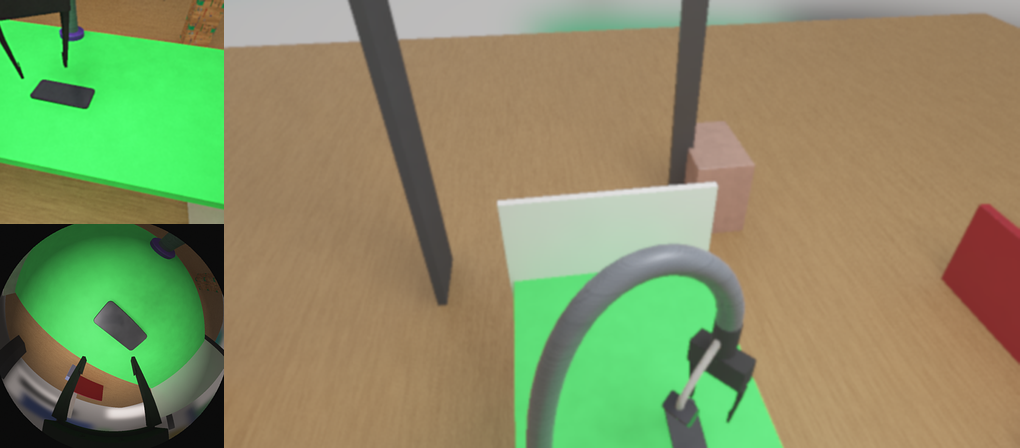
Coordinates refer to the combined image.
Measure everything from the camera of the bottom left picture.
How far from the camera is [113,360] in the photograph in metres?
0.26

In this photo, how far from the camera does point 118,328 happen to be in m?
0.19

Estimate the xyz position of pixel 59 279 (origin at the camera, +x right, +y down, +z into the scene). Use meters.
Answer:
(-0.157, -0.170, 0.132)

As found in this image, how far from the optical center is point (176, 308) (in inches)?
6.41

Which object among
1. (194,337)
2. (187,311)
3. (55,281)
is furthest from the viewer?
(194,337)

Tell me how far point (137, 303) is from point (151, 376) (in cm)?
37.6

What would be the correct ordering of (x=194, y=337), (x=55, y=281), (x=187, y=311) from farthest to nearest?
1. (x=194, y=337)
2. (x=187, y=311)
3. (x=55, y=281)

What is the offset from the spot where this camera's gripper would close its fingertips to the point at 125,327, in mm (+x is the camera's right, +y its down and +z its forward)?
(43, -64, 65)

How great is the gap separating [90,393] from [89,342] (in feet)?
5.05

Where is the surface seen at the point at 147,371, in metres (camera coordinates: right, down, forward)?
(0.166, 0.168, 0.295)

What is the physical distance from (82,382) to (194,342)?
1.77 m

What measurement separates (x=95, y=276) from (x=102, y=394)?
1.88 meters

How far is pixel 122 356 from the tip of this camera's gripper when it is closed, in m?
0.13

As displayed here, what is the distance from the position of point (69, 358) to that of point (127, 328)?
128.5 cm

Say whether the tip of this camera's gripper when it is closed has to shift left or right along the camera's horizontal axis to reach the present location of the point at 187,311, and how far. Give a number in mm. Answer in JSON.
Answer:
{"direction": "right", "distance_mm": 287}

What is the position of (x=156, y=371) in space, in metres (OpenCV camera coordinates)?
(0.228, 0.179, 0.299)

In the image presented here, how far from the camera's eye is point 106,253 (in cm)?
10.4

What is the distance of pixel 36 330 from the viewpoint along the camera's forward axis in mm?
882

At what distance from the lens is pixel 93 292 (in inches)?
6.28

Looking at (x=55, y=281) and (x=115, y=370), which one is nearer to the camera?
(x=55, y=281)

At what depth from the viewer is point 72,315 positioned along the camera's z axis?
18.7 cm

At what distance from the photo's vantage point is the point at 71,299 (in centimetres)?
16.5

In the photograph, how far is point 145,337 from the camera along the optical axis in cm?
20.4

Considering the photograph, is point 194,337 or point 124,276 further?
point 194,337

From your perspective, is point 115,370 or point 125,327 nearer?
point 125,327

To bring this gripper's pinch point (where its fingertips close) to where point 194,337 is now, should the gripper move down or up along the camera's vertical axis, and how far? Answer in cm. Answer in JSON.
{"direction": "up", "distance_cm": 3.2}

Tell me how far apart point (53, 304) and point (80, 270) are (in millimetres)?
133
